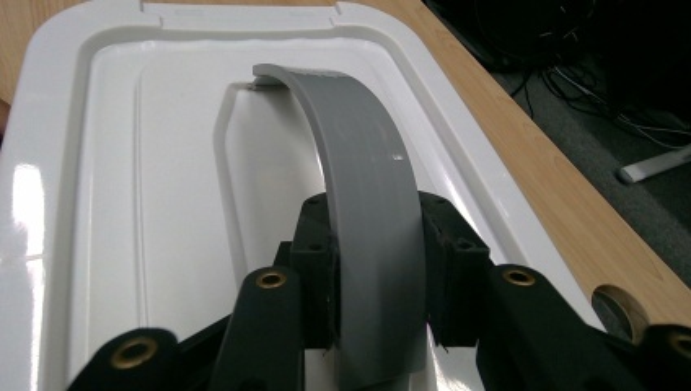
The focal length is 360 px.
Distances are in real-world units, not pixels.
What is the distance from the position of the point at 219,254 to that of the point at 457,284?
143 millimetres

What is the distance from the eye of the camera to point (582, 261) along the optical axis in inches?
11.61

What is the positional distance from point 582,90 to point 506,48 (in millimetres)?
458

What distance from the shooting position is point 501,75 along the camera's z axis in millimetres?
1564

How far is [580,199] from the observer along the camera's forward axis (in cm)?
33.3

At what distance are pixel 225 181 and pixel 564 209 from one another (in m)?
0.29

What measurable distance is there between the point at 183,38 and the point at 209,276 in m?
0.18

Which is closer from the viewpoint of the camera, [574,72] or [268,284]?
[268,284]

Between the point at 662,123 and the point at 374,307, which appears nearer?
the point at 374,307

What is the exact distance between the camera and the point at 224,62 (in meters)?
0.26

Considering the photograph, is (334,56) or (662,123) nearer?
(334,56)

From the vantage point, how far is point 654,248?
1204 mm

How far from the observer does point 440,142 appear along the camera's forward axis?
0.27 metres

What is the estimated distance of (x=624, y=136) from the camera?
151.1 centimetres

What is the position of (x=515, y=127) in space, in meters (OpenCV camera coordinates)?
(0.178, -0.071, 0.368)

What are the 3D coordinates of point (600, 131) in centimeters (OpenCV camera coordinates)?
(108.8, -27.5, 149.6)

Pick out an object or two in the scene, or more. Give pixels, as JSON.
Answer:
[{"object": "grey lid handle", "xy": [359, 163]}]

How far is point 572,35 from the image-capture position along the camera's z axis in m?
1.56
